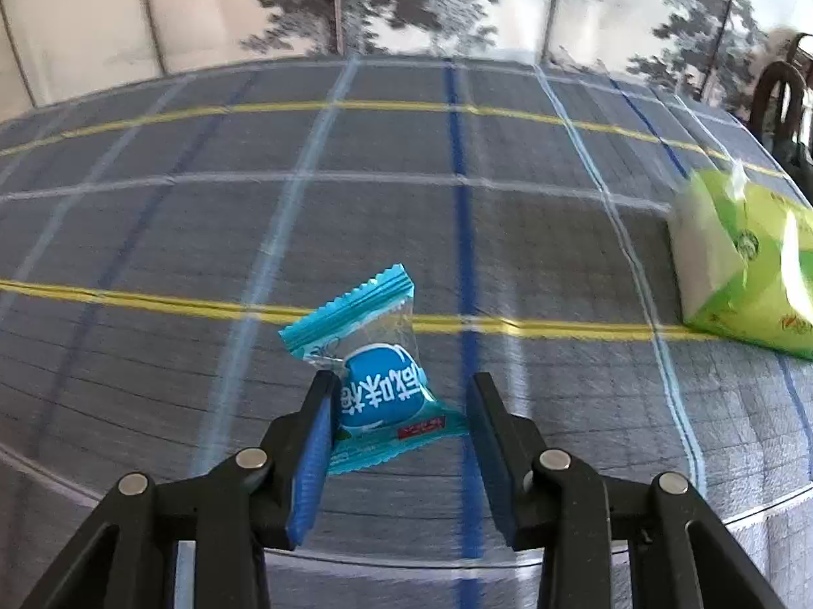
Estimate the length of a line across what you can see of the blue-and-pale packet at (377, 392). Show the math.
Actual size: about 4.9 cm
Endpoints: (343, 295), (399, 453)
Apparent size = sqrt((399 - 343)^2 + (453 - 295)^2) = 168 px
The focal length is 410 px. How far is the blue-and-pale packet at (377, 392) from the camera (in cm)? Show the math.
Distance from the camera = focal length * actual size / apparent size = 410 * 4.9 / 168 = 12.0 cm
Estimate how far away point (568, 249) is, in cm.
21.6
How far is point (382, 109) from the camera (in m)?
0.320
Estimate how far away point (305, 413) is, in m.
0.091
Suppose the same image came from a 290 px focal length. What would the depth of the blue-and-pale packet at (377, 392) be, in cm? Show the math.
Distance from the camera = focal length * actual size / apparent size = 290 * 4.9 / 168 = 8.5 cm
